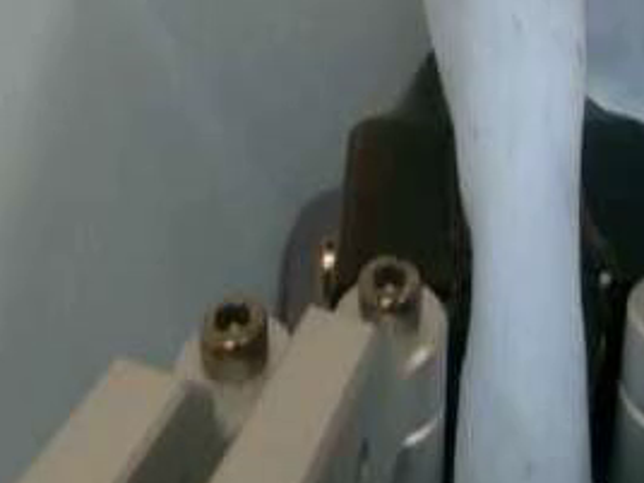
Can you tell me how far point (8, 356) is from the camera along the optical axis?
557 mm

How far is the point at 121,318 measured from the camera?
2.167ft

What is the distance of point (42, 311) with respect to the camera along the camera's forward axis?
0.586m

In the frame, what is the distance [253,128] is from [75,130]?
0.211m

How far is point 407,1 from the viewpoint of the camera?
0.715 meters

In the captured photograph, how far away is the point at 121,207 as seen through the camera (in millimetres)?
681

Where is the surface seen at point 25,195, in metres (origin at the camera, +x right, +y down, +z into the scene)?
(-0.216, -0.027, 0.595)

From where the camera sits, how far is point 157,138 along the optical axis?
29.21 inches

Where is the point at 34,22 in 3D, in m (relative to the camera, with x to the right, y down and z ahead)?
(-0.236, -0.137, 0.656)

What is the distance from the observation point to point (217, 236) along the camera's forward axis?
2.685ft

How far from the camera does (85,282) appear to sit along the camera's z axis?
2.065ft

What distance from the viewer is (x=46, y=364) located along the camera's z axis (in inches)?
22.96

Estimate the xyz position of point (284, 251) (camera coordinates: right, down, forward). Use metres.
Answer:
(-0.040, 0.007, 0.902)

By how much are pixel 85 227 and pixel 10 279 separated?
7.9cm
